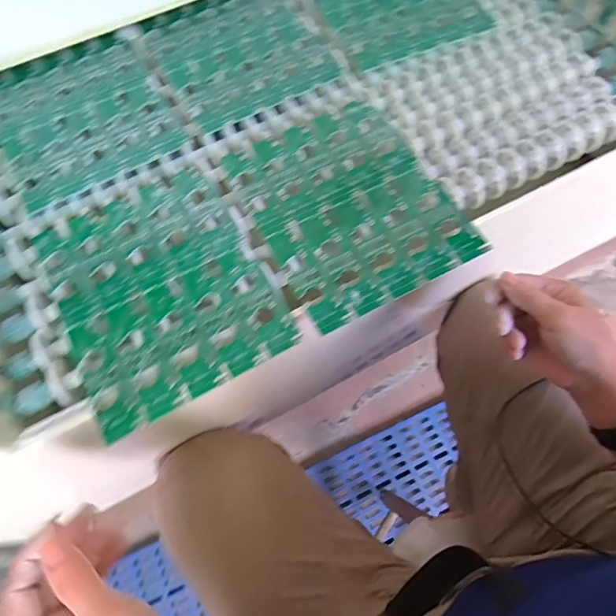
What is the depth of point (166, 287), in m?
0.391
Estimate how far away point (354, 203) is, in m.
0.420
